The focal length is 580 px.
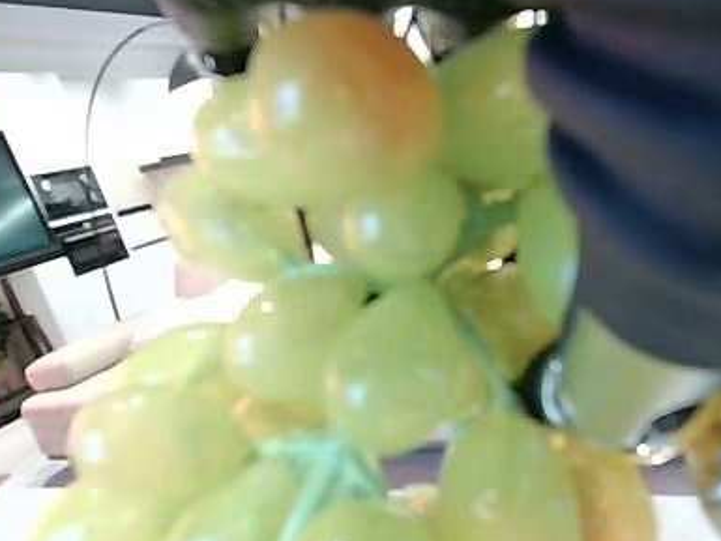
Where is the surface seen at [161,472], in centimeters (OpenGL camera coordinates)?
(-3.0, -3.1, -9.1)

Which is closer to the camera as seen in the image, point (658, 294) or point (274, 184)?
point (658, 294)

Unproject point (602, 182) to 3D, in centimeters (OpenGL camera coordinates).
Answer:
(2.1, 0.8, -5.0)

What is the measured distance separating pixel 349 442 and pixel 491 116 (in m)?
0.051

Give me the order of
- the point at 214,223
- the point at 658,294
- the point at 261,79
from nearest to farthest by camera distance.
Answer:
the point at 658,294, the point at 261,79, the point at 214,223

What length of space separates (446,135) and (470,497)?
5.1 centimetres

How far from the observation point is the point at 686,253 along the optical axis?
0.046 meters

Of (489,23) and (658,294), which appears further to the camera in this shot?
(489,23)

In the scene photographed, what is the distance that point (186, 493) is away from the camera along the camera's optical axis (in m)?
0.091

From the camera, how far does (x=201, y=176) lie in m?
0.100

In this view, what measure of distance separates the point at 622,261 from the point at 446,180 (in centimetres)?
4.0

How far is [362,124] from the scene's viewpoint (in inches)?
2.83

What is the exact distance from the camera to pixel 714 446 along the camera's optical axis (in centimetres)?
7.9

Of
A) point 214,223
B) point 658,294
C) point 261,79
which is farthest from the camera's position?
point 214,223

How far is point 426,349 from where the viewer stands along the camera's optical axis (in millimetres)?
85

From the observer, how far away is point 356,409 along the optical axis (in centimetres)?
8.3

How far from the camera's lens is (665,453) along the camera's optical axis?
8.2cm

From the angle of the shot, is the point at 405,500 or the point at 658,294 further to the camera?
the point at 405,500

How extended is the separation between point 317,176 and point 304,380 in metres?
0.032

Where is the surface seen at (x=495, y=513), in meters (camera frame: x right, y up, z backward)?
(0.018, -0.033, -0.076)

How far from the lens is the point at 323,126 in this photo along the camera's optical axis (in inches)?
2.83

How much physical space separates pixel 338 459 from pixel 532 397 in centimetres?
3.1
